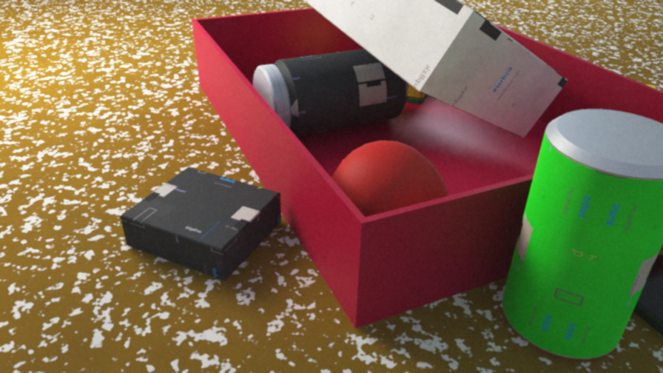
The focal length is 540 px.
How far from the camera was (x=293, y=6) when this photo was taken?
0.925 metres

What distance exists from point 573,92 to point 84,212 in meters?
0.435

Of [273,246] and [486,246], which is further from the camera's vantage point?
[273,246]

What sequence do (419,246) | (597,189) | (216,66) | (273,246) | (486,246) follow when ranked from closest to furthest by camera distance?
(597,189) < (419,246) < (486,246) < (273,246) < (216,66)

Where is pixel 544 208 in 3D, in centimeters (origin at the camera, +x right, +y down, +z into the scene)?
(10.5, 1.1, 26.4)

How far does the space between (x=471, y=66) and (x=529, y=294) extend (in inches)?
6.35

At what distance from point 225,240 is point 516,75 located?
247 millimetres

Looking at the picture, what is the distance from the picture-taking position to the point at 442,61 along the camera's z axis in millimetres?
346

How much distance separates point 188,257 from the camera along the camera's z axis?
0.345 metres

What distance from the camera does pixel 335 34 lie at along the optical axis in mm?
650

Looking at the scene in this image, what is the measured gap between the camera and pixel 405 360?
291 mm

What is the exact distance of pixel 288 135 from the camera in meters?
0.349

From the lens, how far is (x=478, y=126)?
53.1 centimetres

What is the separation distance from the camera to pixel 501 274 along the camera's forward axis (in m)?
0.344

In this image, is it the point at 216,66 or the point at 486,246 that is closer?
the point at 486,246

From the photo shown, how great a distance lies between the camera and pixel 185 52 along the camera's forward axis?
0.712m

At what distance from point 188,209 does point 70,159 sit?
173 mm

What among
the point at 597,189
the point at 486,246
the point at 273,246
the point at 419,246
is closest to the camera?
the point at 597,189

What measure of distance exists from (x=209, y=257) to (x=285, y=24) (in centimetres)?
36.5

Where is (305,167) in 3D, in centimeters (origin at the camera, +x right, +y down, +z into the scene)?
(-1.6, -1.2, 33.1)

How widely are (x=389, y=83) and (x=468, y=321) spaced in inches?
9.73

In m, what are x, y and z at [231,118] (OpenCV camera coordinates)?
(-0.092, -0.063, 0.494)
